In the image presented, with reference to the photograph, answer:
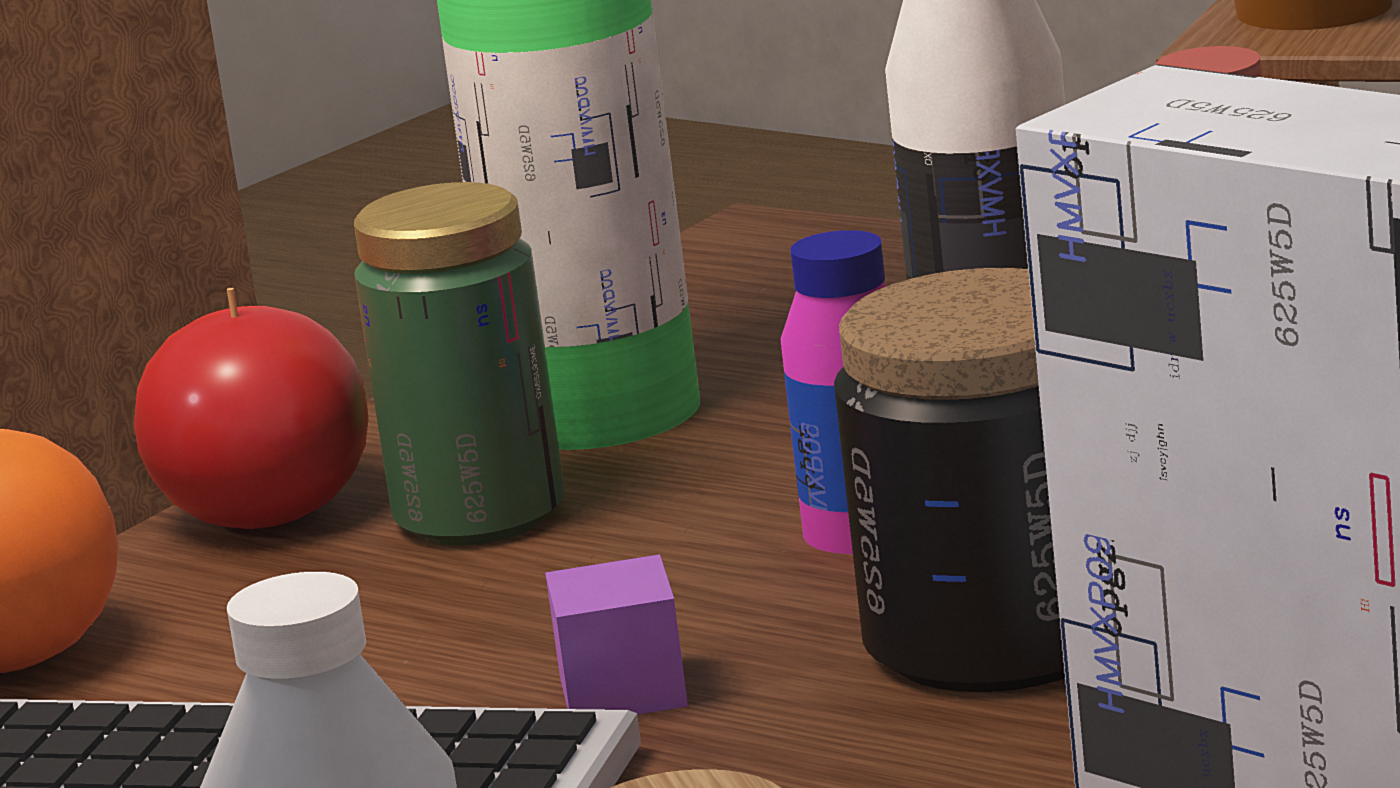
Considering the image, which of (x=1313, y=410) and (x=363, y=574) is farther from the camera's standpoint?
(x=363, y=574)

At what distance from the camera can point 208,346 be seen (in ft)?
4.295

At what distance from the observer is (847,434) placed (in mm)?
1139

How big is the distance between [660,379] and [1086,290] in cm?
39.0

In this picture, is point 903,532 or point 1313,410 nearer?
point 1313,410

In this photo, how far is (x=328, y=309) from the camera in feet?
13.975

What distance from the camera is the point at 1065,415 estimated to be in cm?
102.7

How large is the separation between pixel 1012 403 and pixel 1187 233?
0.476ft

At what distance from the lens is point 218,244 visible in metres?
1.824

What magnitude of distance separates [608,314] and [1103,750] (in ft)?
1.175

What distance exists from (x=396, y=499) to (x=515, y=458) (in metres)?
0.047

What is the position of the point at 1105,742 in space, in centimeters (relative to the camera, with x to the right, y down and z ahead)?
(11.3, 9.7, 105.7)

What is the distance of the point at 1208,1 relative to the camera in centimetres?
423.0

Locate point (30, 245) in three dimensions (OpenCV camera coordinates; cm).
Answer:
(-30.4, -6.8, 172.3)

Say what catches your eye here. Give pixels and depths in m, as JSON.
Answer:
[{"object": "jar", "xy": [950, 482], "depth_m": 1.115}]

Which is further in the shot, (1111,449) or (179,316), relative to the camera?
(179,316)

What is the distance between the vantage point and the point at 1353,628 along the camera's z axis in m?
0.980

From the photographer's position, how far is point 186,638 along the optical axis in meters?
1.255
